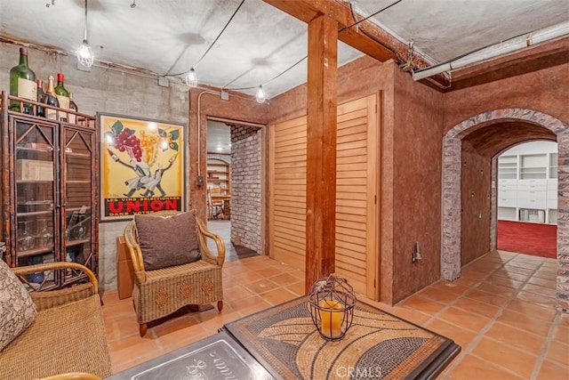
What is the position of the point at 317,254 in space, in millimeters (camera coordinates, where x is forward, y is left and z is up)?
(1938, -239, -459)

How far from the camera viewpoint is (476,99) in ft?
10.0

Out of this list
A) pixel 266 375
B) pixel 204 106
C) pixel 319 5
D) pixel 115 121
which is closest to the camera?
pixel 266 375

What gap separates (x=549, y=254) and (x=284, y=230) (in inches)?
175

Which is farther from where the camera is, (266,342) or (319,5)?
(319,5)

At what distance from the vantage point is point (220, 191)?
10609 millimetres

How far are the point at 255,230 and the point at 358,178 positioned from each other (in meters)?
2.28

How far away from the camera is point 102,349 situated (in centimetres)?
124

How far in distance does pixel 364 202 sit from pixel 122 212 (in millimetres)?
2719

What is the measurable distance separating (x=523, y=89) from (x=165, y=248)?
149 inches

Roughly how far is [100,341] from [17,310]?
0.43m

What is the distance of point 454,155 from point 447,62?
1.22 meters

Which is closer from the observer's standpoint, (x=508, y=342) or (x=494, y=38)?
(x=508, y=342)

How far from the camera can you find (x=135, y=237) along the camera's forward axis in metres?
2.54

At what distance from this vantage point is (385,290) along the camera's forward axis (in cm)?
270

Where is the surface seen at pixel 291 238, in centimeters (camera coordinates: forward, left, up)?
(391, -10, -70)

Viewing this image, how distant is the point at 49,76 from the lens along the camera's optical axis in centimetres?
265

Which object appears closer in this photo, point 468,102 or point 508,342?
point 508,342

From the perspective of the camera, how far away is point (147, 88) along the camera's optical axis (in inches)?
127

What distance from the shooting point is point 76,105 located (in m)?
2.78

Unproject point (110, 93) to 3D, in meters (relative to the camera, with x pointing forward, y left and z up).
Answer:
(3.00, 1.93, 1.07)

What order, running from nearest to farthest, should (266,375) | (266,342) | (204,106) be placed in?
(266,375), (266,342), (204,106)

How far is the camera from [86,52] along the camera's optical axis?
2000 mm
